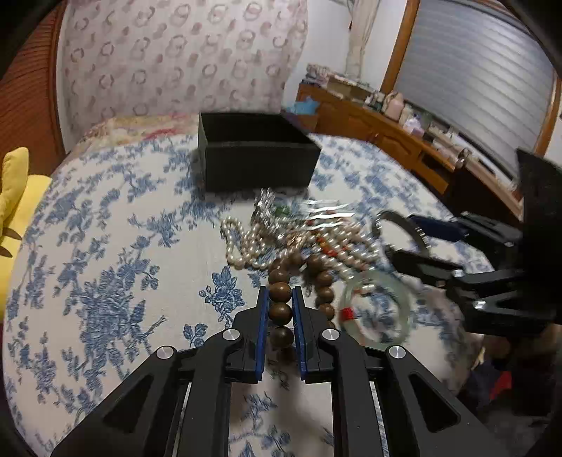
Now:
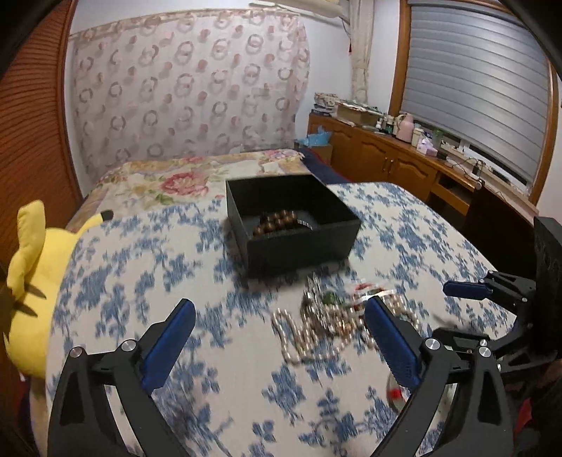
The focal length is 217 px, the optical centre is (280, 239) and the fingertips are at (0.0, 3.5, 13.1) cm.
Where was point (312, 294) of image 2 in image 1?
[263, 203]
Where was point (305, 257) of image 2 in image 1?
[263, 177]
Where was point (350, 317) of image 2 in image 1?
[301, 230]
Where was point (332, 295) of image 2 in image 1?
[284, 208]
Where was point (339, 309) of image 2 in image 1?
[289, 221]
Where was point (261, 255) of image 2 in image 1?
[217, 165]
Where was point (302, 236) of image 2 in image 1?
[259, 150]
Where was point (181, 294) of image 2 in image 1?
[141, 204]
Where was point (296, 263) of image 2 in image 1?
[253, 182]
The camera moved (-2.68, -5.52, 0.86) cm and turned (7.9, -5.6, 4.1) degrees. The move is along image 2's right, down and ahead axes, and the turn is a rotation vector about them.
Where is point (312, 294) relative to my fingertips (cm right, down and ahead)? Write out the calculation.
Match in image 1: (263, 203)
Lens distortion: small
Corrected for the turn = (263, 203) rotated by (-7.9, 5.6, -4.1) degrees = (283, 234)
Shift in y = 234 − 294 = -60 px
Pixels from centre = 234 − 239 = -5 px
Depth = (focal length × move down − pixels from centre × move ahead) ÷ shift = (217 × (-5.52) − (-5) × 0.86) ÷ (-60) = (-1197.84 − (-4.3)) ÷ (-60) = -1193.54 ÷ (-60) = 19.9 cm
Right of the camera = (x − centre x) × depth ÷ focal length = (312 − 280) × 19.9 ÷ 217 = 2.9 cm
Down from the camera = (y − centre y) × depth ÷ focal length = (294 − 239) × 19.9 ÷ 217 = 5.0 cm
From the fingertips = (right, down, depth) − fingertips = (2.9, 5.0, 19.9) − (0.0, 3.5, 13.1) = (2.9, 1.5, 6.8) cm
Between the fingers? no
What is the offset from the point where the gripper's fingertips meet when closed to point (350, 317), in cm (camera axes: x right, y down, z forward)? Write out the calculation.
Match in image 1: (301, 230)
Lens distortion: too large to triangulate
Estimated depth ≈ 18.7 cm
Right of the camera ≈ 6.6 cm
Down from the camera ≈ 7.3 cm
From the fingertips = (right, down, depth) − fingertips = (6.6, 7.3, 18.7) − (0.0, 3.5, 13.1) = (6.6, 3.8, 5.6) cm
Between the fingers? no
